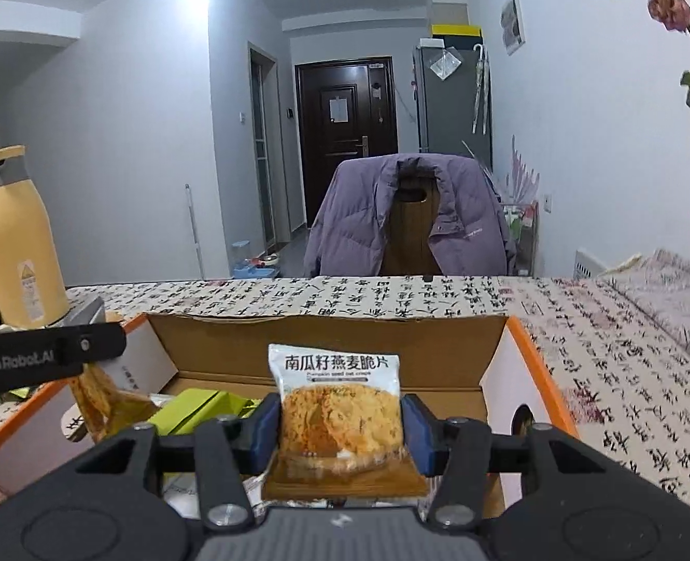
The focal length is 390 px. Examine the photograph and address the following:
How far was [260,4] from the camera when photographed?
10.211 feet

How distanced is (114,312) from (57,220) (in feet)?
10.751

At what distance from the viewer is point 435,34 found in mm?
2592

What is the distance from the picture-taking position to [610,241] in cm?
104.3

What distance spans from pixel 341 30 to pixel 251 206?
101.55 inches

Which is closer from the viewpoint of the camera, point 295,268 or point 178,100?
point 178,100

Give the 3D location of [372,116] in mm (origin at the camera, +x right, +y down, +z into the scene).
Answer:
(327, -1967, 4322)

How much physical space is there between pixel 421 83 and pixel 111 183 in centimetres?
254.3

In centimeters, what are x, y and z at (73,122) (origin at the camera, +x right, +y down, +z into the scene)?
(-231.1, -141.4, 250.6)

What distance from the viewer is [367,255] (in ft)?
3.647

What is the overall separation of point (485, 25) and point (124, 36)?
2.775 meters

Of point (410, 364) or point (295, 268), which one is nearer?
point (410, 364)

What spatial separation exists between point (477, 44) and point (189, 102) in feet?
7.163

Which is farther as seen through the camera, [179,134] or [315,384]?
[179,134]

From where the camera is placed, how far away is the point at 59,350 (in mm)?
109

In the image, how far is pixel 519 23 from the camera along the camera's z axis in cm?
156.4

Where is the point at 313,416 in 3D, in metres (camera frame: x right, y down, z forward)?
(-0.011, 0.049, 0.132)

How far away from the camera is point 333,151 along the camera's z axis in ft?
14.793

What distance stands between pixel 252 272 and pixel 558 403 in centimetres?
274.0

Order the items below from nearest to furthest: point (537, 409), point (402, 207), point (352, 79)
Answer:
point (537, 409) → point (402, 207) → point (352, 79)

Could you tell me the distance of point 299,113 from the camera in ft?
14.433

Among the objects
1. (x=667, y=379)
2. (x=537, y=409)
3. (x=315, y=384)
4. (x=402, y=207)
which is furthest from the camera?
(x=402, y=207)

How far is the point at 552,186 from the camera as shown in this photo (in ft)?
5.052
